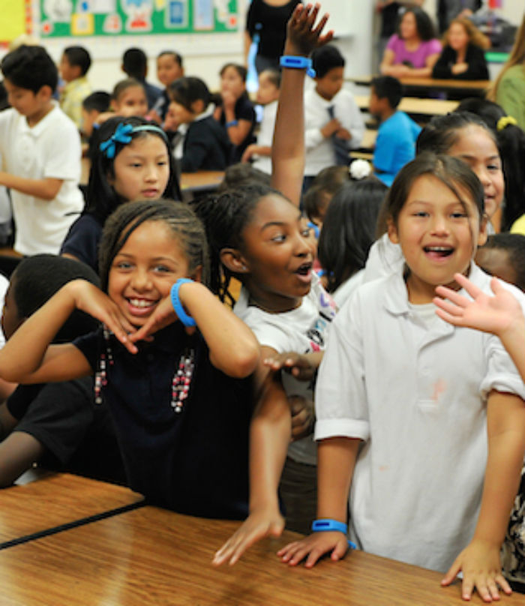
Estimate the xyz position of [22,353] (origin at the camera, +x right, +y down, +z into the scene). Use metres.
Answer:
(-0.41, 0.09, 1.54)

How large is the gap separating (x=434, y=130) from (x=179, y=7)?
8.07m

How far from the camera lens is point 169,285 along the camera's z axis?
1537 mm

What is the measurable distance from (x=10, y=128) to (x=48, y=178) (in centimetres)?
43

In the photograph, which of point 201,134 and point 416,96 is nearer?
point 201,134

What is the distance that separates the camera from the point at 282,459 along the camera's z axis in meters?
1.50

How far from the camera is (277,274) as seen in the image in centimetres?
175

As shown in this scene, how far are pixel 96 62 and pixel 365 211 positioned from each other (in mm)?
7490

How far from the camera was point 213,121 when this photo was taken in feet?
19.3

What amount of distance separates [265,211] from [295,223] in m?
0.07

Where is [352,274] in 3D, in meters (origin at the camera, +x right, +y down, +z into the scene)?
(0.24, -0.08, 2.37)

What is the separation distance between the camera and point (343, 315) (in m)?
1.55

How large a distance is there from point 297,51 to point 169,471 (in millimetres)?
1034

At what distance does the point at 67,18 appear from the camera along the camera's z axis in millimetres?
8953

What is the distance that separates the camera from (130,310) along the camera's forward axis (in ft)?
5.02

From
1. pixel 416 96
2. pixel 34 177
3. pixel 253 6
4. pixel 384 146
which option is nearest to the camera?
pixel 34 177

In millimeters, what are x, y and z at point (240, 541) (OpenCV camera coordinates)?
(-33, 353, 1323)

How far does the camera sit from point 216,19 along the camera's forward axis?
10117mm

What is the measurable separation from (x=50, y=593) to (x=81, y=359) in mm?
437

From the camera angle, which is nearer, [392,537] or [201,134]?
[392,537]

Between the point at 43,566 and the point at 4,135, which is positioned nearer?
the point at 43,566

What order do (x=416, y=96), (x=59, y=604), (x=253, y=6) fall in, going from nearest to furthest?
(x=59, y=604) → (x=253, y=6) → (x=416, y=96)

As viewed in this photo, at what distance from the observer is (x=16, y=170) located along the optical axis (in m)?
4.14
